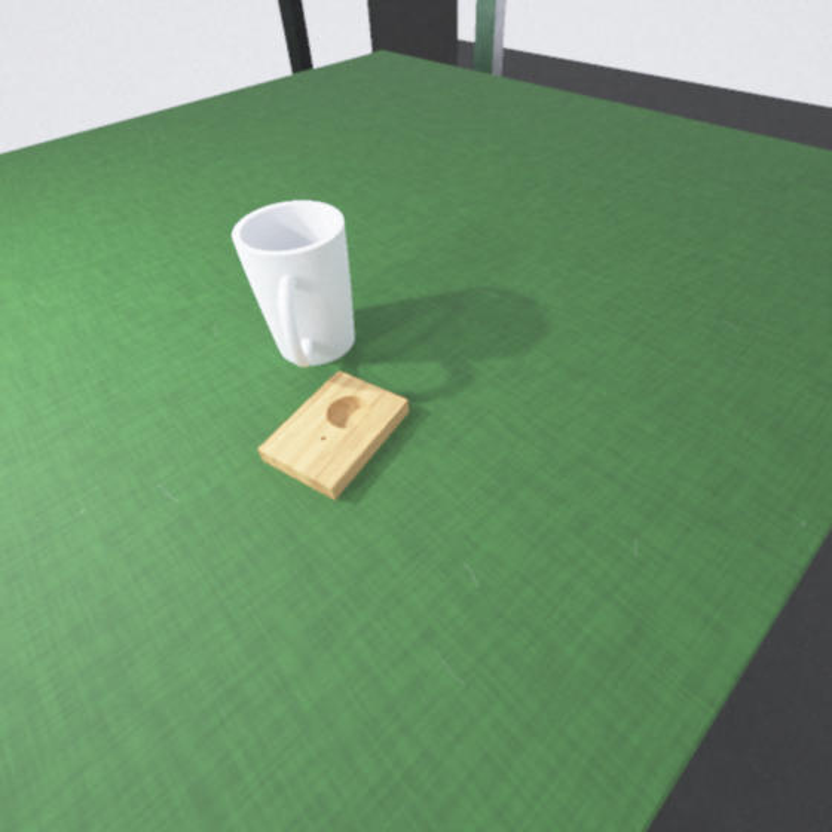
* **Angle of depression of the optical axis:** 48 degrees
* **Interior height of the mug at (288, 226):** 4.0 inches
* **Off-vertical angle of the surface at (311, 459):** 90 degrees
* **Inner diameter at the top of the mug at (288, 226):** 2.9 inches
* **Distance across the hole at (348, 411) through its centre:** 1.3 inches
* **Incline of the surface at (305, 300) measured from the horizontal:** 86 degrees
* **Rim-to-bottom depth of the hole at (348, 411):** 0.5 inches
